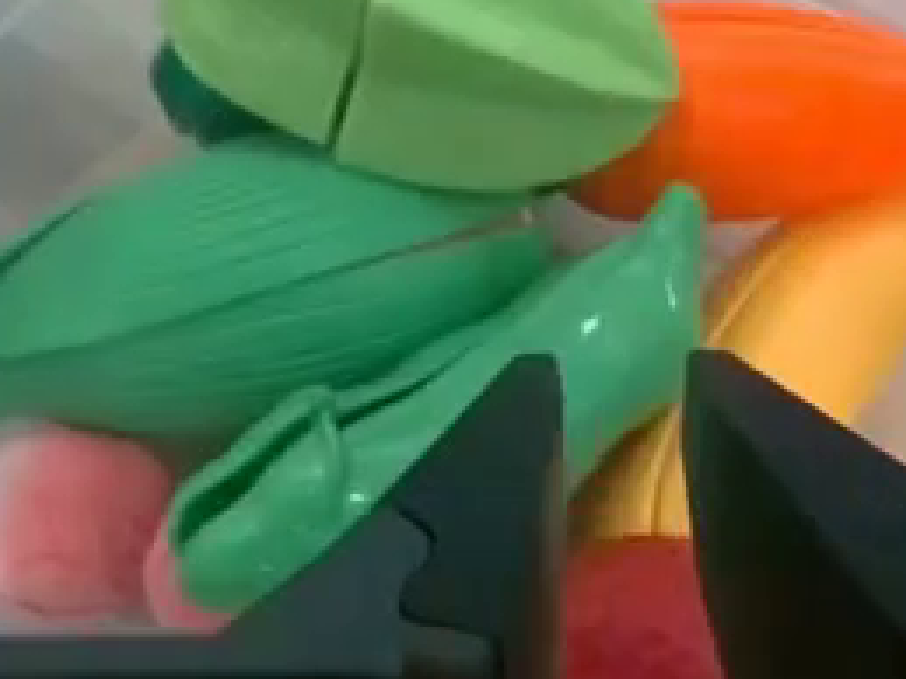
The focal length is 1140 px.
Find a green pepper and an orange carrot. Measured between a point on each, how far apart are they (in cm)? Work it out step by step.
Green pepper: at (390, 5), depth ≈ 15.6 cm
Orange carrot: at (813, 120), depth ≈ 17.6 cm
Difference across the image ≈ 6.5 cm
Depth difference = 17.6 − 15.6 = 2.0 cm
Straight-line distance = √(difference across the image² + depth difference²) = √(6.5² + 2.0²) = 6.8 cm
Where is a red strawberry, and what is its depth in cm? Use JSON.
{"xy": [638, 666], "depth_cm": 13.8}
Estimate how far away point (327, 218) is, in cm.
16.8
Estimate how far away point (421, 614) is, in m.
0.06
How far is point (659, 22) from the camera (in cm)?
17.5
